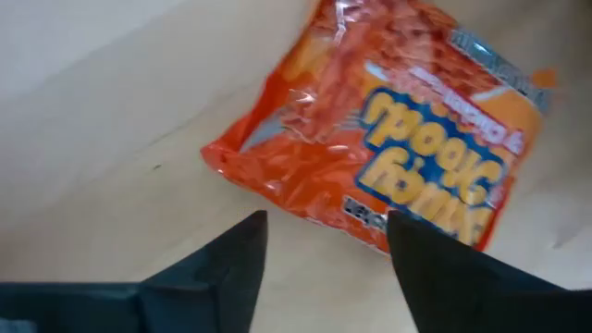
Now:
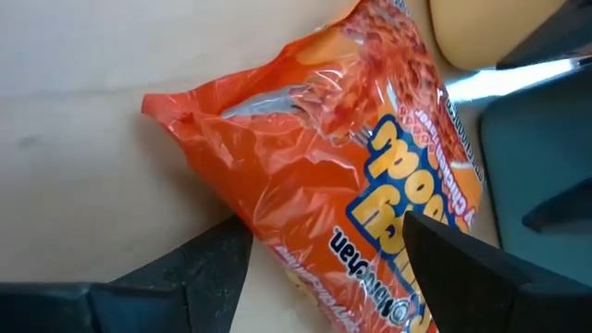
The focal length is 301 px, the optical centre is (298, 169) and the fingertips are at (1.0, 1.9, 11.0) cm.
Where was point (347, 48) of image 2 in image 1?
[317, 51]
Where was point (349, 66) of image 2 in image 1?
[318, 72]
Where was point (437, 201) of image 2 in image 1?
[454, 143]
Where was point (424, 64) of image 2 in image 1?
[408, 17]
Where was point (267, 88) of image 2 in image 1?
[267, 113]
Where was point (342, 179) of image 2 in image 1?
[341, 161]
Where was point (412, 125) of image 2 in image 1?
[408, 83]
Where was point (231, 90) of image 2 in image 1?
[245, 124]
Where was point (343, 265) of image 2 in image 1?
[358, 220]
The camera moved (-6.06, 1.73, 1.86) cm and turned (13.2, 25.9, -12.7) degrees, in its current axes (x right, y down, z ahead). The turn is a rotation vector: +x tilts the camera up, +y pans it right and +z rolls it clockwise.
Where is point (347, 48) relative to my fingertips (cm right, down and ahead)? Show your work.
Same point in image 1: (317, 51)
Lens distortion: small
Corrected for the turn = (317, 51) rotated by (-13.2, -25.9, 12.7) degrees = (197, 113)
Disparity in x = 197 - 347 = -150 px
Pixels from centre = 197 - 298 = -101 px
Depth = (focal length × move right - pixels from centre × move ahead) / disparity = (301 × (-6.06) - (-101) × 1.86) / (-150) = (-1824.06 - (-187.86)) / (-150) = -1636.2 / (-150) = 10.9 cm
Right of the camera = (x - centre x) × depth / focal length = (347 - 298) × 10.9 / 301 = 1.8 cm
Down from the camera = (y - centre y) × depth / focal length = (48 - 169) × 10.9 / 301 = -4.4 cm
Offset = (right, down, depth) - fingertips = (1.8, -4.4, 10.9) - (1.0, 1.9, 11.0) = (0.8, -6.3, -0.1) cm
Between the fingers? no
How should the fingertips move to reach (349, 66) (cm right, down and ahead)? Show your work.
Same point in image 1: (318, 72)
Lens distortion: small
Corrected for the turn = (318, 72) rotated by (-13.2, -25.9, 12.7) degrees = (193, 133)
Disparity in x = 193 - 349 = -156 px
Pixels from centre = 193 - 298 = -105 px
Depth = (focal length × move right - pixels from centre × move ahead) / disparity = (301 × (-6.06) - (-105) × 1.86) / (-156) = (-1824.06 - (-195.3)) / (-156) = -1628.76 / (-156) = 10.4 cm
Right of the camera = (x - centre x) × depth / focal length = (349 - 298) × 10.4 / 301 = 1.8 cm
Down from the camera = (y - centre y) × depth / focal length = (66 - 169) × 10.4 / 301 = -3.6 cm
Offset = (right, down, depth) - fingertips = (1.8, -3.6, 10.4) - (1.0, 1.9, 11.0) = (0.8, -5.5, -0.6) cm
Between the fingers? no
